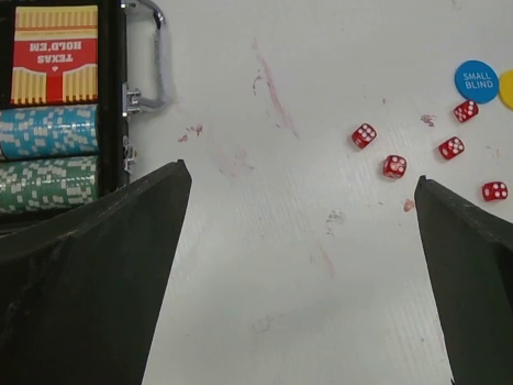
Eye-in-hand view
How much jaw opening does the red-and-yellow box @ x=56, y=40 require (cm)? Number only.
6.6
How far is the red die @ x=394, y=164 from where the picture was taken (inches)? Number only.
15.8
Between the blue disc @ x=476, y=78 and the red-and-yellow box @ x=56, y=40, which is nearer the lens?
red-and-yellow box
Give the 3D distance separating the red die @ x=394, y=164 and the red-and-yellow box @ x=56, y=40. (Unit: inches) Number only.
12.5
